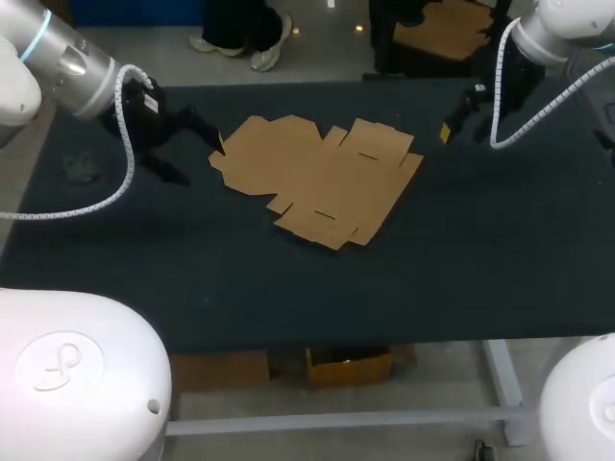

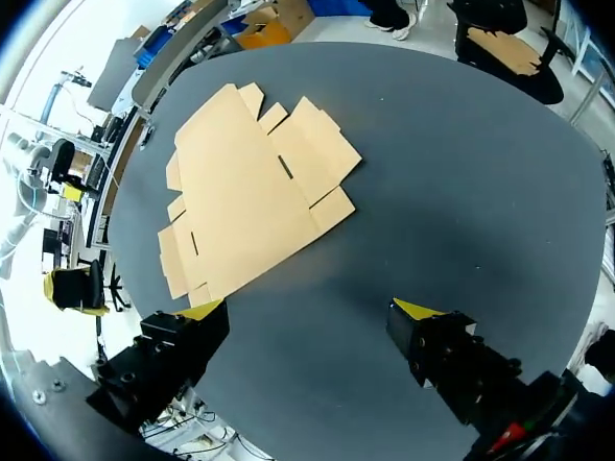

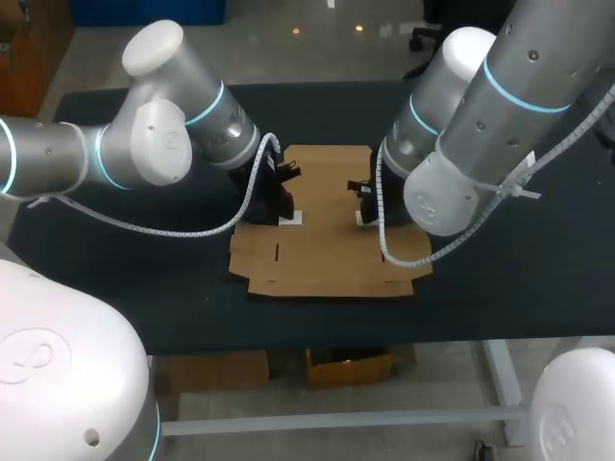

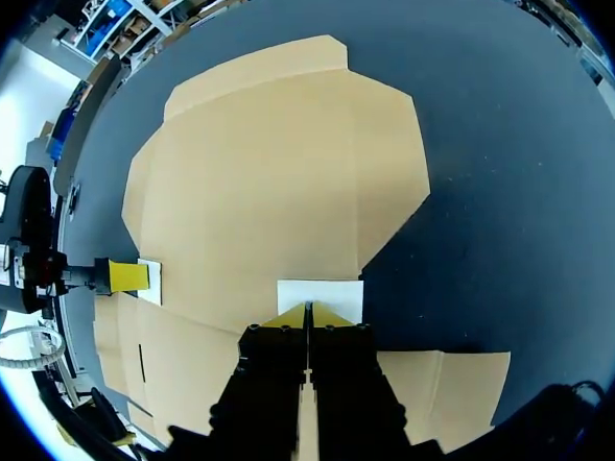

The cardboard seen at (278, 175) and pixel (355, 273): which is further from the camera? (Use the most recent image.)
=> the cardboard seen at (278, 175)
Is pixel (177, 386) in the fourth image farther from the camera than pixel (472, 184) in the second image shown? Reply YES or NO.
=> NO
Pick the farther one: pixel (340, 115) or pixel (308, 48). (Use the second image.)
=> pixel (308, 48)
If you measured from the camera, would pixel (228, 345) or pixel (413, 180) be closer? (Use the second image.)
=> pixel (413, 180)
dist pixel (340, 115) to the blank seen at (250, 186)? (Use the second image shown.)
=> 15.7 cm
